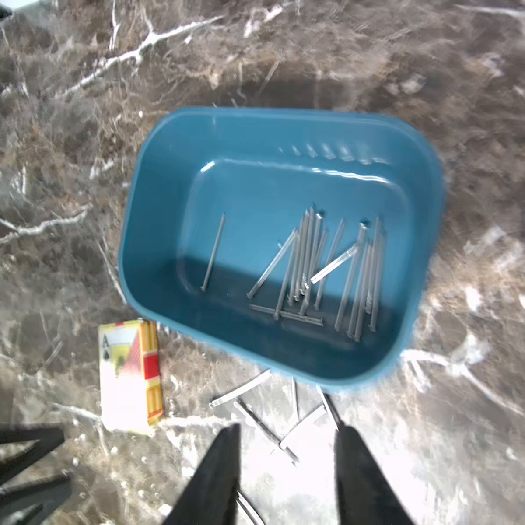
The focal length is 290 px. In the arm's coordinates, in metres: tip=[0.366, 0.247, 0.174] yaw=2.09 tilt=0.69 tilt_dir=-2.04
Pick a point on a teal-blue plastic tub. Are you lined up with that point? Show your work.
Teal-blue plastic tub: pixel (251, 165)
Spot straight below the gripper: (352, 369)
Gap right in the image ~ -0.104 m
Gap up in the image ~ 0.162 m
Image right, in the arm's axes = (cos(yaw), sin(yaw)) = (cos(2.09), sin(2.09)) = (-0.496, 0.868)
Image up, in the arm's axes = (-sin(yaw), cos(yaw)) = (-0.868, -0.496)
Move = gap right * image right + gap up * image up = -0.104 * (-0.496, 0.868) + 0.162 * (-0.868, -0.496) = (-0.089, -0.171) m
Target = tip + move = (0.366, 0.247) + (-0.089, -0.171) = (0.277, 0.076) m
Distance to move = sqrt((-0.089)**2 + (-0.171)**2) = 0.193 m
Lined up (within 0.02 m)? 0.193 >= 0.02, so no
